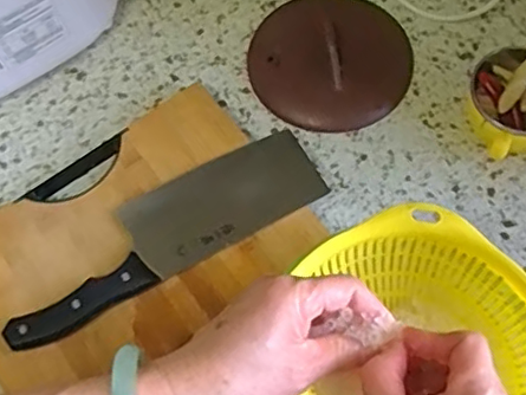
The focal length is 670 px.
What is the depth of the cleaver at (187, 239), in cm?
59.7
